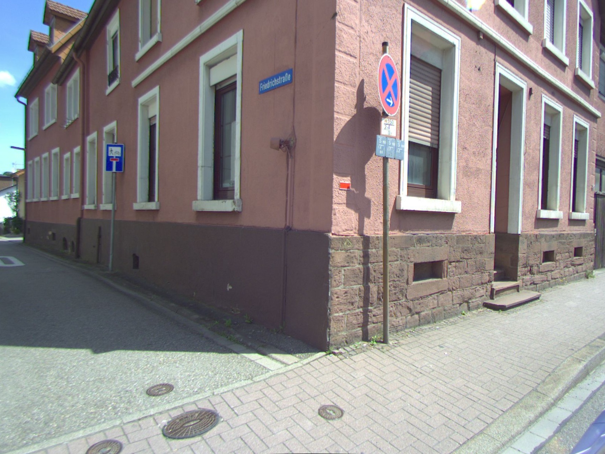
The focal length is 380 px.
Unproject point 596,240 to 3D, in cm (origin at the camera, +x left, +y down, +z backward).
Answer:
(-874, 39, -1085)

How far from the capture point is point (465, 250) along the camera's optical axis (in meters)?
5.25

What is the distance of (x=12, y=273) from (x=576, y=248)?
1311cm

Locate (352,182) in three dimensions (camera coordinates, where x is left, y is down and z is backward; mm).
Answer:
(-513, -444, -3835)

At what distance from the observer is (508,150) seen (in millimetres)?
6713

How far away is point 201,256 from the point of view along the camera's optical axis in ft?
18.9

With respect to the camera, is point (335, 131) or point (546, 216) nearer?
point (335, 131)

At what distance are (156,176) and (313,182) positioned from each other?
14.7 feet

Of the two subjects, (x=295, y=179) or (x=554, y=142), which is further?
(x=554, y=142)

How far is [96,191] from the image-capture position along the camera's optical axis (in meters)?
11.0

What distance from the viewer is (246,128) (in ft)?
16.1

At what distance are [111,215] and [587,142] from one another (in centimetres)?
1208

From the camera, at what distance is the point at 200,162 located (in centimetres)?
589

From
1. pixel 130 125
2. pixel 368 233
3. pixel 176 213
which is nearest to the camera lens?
pixel 368 233

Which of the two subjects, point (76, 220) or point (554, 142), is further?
point (76, 220)

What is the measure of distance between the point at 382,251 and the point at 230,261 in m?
2.10

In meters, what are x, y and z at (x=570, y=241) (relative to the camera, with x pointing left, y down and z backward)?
(-6.04, 0.31, -8.26)

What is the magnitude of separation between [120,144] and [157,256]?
10.8ft

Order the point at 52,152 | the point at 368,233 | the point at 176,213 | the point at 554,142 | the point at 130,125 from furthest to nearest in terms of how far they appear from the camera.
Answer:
the point at 52,152
the point at 130,125
the point at 554,142
the point at 176,213
the point at 368,233

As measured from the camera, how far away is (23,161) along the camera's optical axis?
21.4 meters

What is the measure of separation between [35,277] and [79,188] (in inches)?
199

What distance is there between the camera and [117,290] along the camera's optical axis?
21.8 ft

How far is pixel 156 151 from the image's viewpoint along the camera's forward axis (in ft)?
23.9
